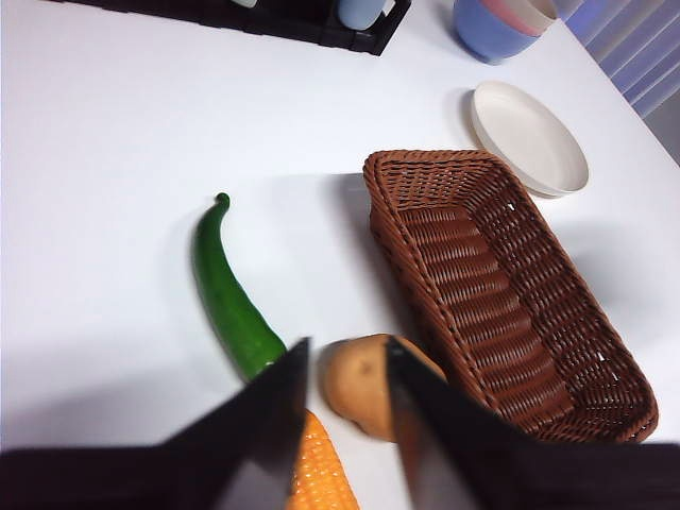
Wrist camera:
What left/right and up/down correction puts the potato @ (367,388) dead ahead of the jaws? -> right by 12 millimeters, then down by 115 millimeters
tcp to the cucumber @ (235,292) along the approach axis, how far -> 179 millimeters
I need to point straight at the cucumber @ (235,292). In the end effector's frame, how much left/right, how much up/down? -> left by 75 millimeters, then down by 65 millimeters
